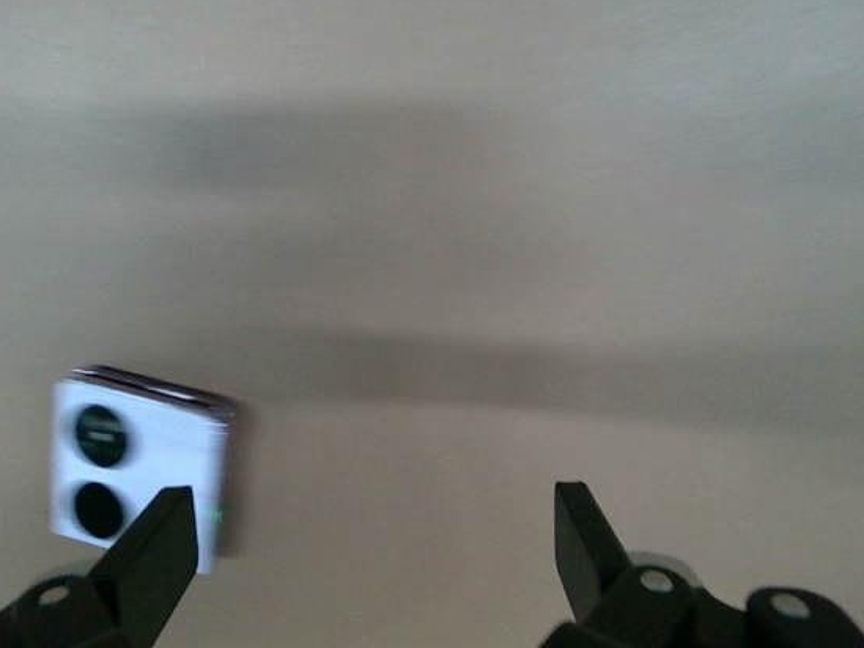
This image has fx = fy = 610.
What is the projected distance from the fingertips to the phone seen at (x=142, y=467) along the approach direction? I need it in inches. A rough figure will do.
Something like 4 in.
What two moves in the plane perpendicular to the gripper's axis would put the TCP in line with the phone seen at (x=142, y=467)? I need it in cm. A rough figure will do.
Shift 11 cm to the left and 4 cm down.
